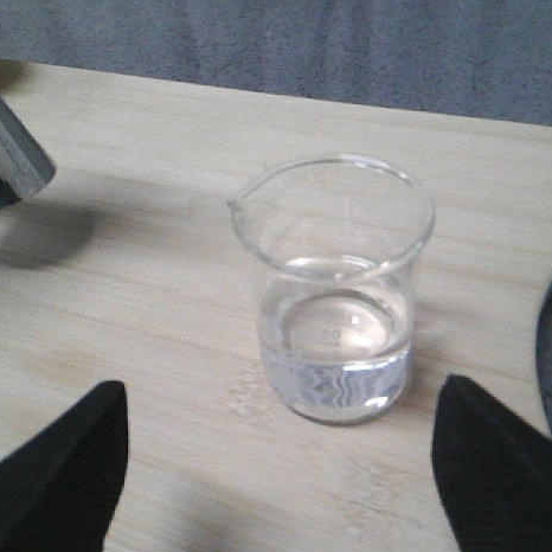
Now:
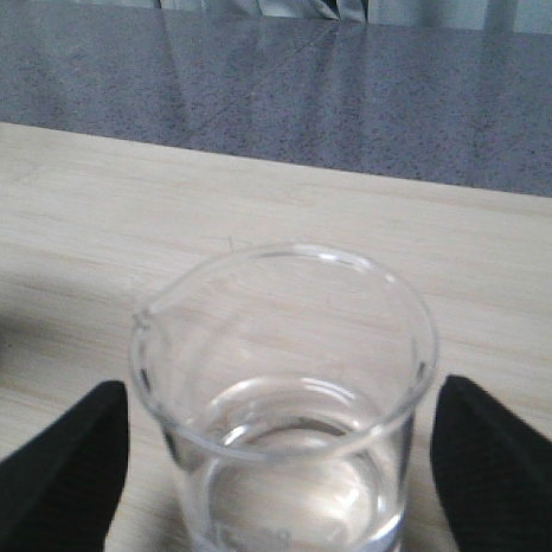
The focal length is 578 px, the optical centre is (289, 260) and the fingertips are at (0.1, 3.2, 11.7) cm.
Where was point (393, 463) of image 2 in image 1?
[403, 312]
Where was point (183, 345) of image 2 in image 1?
[259, 229]
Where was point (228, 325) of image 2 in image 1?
[288, 215]
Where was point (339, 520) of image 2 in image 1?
[364, 347]
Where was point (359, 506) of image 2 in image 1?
[378, 338]
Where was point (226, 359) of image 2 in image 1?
[288, 239]
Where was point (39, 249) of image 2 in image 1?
[106, 174]
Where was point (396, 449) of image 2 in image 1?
[404, 303]
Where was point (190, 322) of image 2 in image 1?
[264, 211]
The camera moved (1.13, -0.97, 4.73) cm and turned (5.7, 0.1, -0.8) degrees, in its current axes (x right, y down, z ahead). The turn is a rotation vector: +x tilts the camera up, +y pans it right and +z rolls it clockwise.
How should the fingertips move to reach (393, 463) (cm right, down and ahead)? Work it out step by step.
Same point in image 1: (403, 312)
Lens distortion: small
With the camera's turn undone = (403, 312) rotated by (-5.7, -0.1, 0.8) degrees = (402, 372)
Disparity in y = 372 − 463 = -91 px
Pixels from centre = 372 − 260 = 112 px
Depth = (focal length × move down − pixels from centre × move ahead) ÷ disparity = (578 × (-0.97) − 112 × 4.73) ÷ (-91) = (-560.66 − 529.76) ÷ (-91) = -1090.42 ÷ (-91) = 12.0 cm
Right of the camera = (x − centre x) × depth ÷ focal length = (393 − 289) × 12.0 ÷ 578 = 2.2 cm
Down from the camera = (y − centre y) × depth ÷ focal length = (463 − 260) × 12.0 ÷ 578 = 4.2 cm
Offset = (right, down, depth) − fingertips = (2.2, 4.2, 12.0) − (0.1, 3.2, 11.7) = (2.1, 1.0, 0.3) cm
Between the fingers? maybe
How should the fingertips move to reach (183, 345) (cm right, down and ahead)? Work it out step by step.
Same point in image 1: (259, 229)
Lens distortion: small
With the camera's turn undone = (259, 229) rotated by (-5.7, -0.1, 0.8) degrees = (258, 286)
Disparity in x = 258 − 183 = 75 px
Pixels from centre = 258 − 289 = -31 px
Depth = (focal length × move right − pixels from centre × move ahead) ÷ disparity = (578 × 1.13 − (-31) × 4.73) ÷ 75 = (653.14 − (-146.63)) ÷ 75 = 799.77 ÷ 75 = 10.7 cm
Right of the camera = (x − centre x) × depth ÷ focal length = (183 − 289) × 10.7 ÷ 578 = -2.0 cm
Down from the camera = (y − centre y) × depth ÷ focal length = (345 − 260) × 10.7 ÷ 578 = 1.6 cm
Offset = (right, down, depth) − fingertips = (-2.0, 1.6, 10.7) − (0.1, 3.2, 11.7) = (-2.1, -1.6, -1.0) cm
Between the fingers? no
